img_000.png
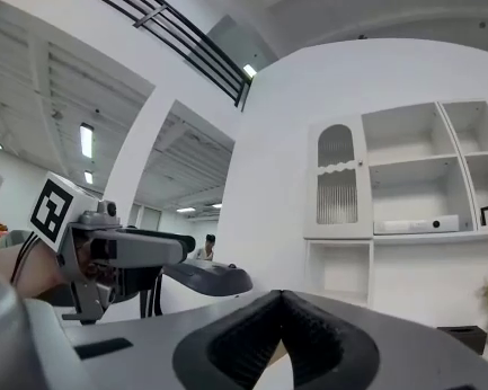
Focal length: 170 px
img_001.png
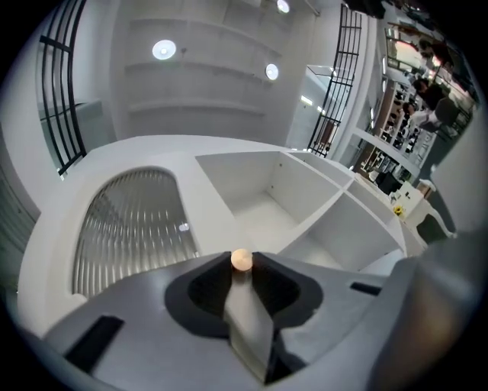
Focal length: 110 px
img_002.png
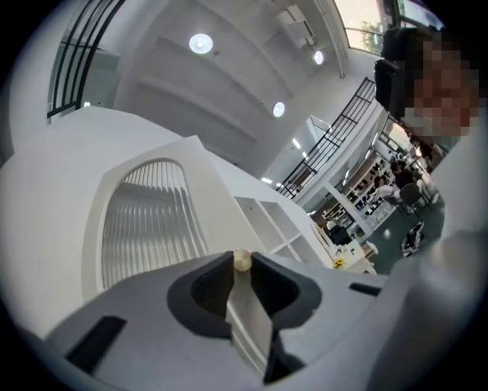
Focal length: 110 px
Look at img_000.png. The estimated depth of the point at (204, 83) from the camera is 169.3 cm.
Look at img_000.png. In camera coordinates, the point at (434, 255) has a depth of 43.1 cm.
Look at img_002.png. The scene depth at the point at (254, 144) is 553.0 cm.
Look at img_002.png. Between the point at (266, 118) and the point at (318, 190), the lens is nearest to the point at (318, 190).
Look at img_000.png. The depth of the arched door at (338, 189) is 65.7 cm.
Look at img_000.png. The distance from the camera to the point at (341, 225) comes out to 59.7 cm.
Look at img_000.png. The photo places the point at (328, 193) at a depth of 68.8 cm.
